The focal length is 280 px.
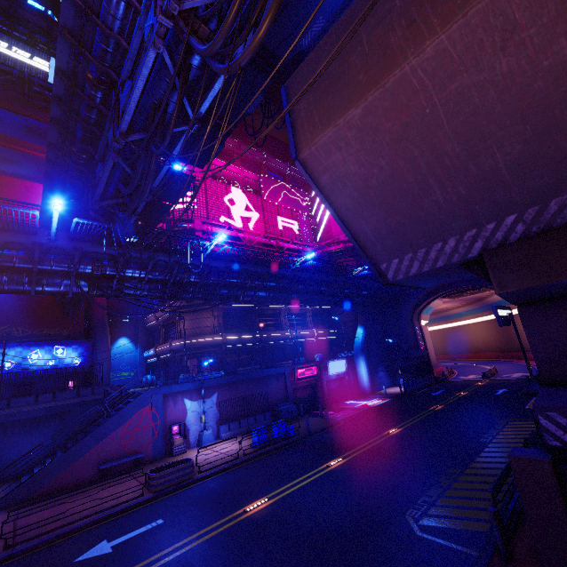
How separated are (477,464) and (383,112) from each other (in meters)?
14.9

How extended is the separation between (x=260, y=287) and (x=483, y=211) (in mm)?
17135

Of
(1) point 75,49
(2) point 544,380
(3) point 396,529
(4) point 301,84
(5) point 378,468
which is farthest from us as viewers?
(5) point 378,468

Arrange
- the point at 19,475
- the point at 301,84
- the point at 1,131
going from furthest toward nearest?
the point at 1,131, the point at 19,475, the point at 301,84

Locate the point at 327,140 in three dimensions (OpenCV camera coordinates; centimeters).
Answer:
(115, -372, 742)

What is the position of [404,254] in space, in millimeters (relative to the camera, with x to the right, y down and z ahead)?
(3632, -861, 8516)

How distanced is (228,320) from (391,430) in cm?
2061

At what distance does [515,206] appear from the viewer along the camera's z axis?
6520 mm

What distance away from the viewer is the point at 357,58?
674 cm

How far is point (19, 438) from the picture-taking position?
785 inches

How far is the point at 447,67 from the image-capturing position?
5.55 meters

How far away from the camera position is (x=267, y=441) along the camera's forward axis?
1889cm

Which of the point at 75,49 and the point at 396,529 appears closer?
the point at 396,529

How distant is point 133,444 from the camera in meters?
18.8

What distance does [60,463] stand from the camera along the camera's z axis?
16.3m

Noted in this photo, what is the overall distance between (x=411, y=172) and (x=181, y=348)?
94.5 feet

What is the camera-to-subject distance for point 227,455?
18198 millimetres

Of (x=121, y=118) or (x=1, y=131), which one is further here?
(x=1, y=131)

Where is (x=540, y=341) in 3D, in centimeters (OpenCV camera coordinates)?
(615, 139, 679)

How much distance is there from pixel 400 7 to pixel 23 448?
1197 inches

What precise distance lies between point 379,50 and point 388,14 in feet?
2.34

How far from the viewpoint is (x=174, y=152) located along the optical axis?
11.5m

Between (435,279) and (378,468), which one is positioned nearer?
(435,279)
